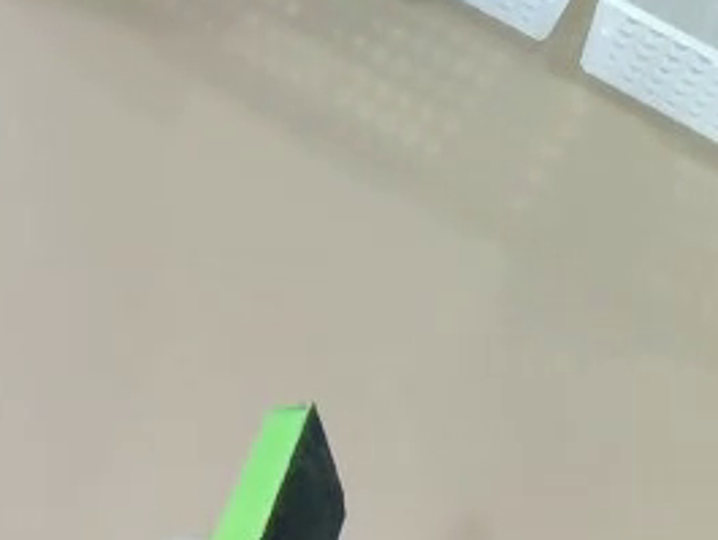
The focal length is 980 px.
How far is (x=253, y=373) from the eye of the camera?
41.3 cm

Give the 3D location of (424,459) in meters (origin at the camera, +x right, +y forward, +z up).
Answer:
(0.026, 0.405, -0.079)

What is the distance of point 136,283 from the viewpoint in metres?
0.421

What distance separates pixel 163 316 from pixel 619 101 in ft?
0.776

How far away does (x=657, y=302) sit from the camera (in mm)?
430

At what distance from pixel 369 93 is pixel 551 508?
0.672 feet

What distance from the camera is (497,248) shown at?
0.435 m

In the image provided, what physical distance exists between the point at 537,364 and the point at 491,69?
14.4 cm

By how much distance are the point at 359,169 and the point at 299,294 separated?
0.064 metres

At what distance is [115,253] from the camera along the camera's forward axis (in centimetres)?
42.5

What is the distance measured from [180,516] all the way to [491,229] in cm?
18.4

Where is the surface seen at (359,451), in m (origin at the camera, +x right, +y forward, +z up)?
(-0.001, 0.405, -0.075)

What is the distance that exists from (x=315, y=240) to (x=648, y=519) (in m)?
0.188

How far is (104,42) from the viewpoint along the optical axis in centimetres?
45.5

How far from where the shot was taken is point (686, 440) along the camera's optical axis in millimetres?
411

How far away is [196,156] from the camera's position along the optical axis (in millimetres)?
440

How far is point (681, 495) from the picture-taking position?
0.404 m

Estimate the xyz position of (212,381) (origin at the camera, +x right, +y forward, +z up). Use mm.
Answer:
(-62, 411, -47)
